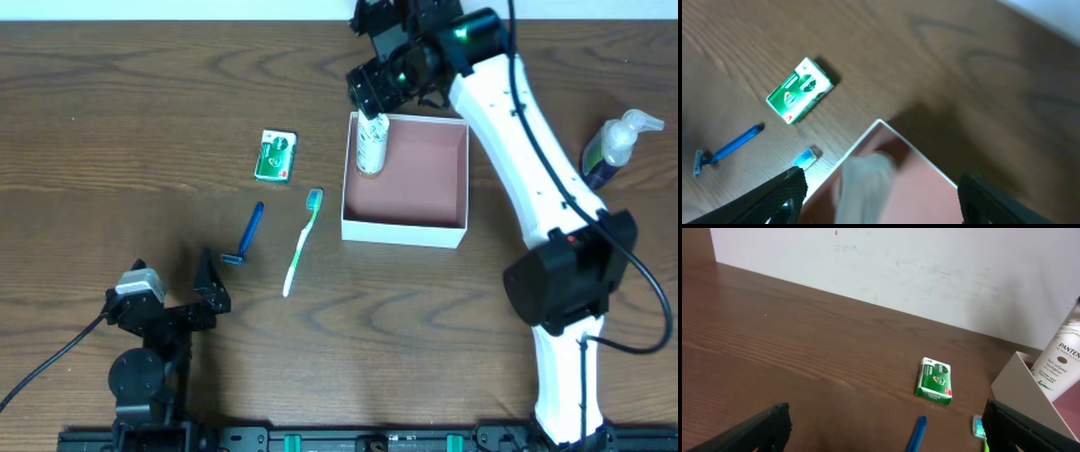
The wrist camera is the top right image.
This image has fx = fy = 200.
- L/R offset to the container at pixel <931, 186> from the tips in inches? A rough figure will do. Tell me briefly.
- For the container at pixel <931, 186>: 3 in to the right.
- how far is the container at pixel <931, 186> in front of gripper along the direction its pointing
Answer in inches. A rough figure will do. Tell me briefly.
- Close to 6 in.
